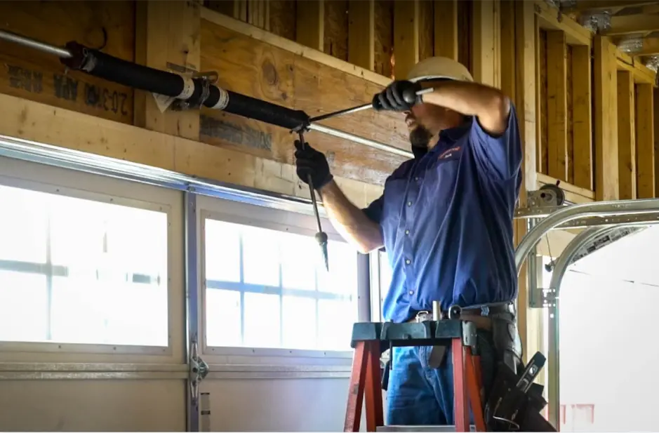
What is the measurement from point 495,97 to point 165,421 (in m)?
1.44

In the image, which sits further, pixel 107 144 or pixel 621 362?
pixel 621 362

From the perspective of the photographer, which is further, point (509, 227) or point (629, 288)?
point (629, 288)

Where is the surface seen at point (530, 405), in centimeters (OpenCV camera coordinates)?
(57, 53, 262)

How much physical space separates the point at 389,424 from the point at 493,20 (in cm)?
269

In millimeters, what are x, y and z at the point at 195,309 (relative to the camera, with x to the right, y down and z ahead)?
(-449, 310, 3113)

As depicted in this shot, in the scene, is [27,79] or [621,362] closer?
[27,79]

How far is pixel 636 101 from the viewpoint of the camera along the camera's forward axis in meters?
6.48

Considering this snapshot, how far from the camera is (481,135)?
2725mm

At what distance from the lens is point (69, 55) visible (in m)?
2.61

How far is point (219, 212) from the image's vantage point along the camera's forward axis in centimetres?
329

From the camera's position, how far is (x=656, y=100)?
22.0 ft

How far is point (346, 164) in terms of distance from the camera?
12.6 ft

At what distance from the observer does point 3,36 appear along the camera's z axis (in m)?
2.45

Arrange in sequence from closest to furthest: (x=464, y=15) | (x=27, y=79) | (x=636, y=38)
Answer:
(x=27, y=79), (x=464, y=15), (x=636, y=38)

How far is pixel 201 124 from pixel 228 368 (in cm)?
84

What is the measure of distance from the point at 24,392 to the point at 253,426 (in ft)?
3.18

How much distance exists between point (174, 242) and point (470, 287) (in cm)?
100

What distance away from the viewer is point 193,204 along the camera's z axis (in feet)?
10.4

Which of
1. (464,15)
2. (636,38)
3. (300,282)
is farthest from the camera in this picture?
(636,38)

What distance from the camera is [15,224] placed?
2613 mm

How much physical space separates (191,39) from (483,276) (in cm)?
125

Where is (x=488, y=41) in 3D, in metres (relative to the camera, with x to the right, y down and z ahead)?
(0.81, -0.90, 4.77)
